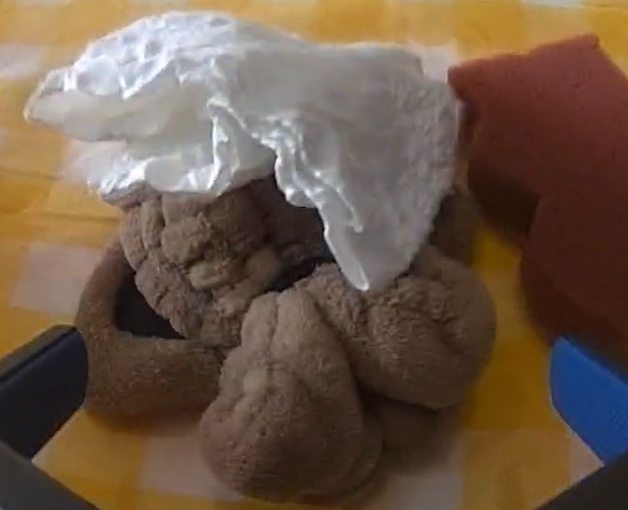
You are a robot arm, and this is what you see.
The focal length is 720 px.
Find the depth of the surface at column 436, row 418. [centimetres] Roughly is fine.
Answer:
19
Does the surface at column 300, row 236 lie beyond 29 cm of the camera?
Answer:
No
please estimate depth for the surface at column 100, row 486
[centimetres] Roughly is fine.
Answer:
20
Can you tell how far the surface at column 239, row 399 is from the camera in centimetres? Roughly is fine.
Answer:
16
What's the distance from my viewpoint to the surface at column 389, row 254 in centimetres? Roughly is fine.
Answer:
16
